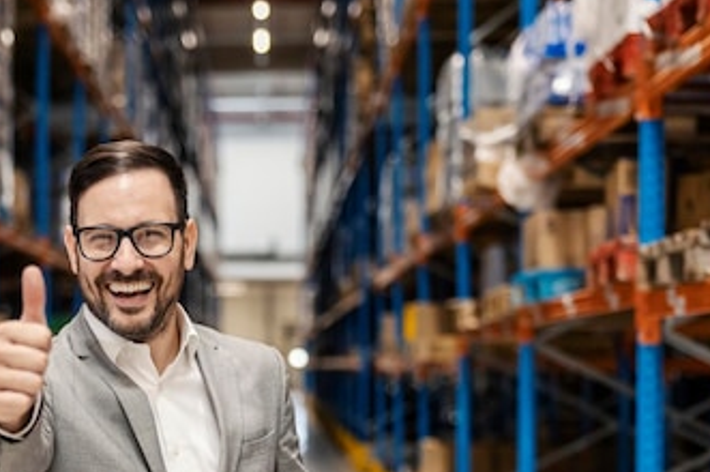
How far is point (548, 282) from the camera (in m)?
6.680
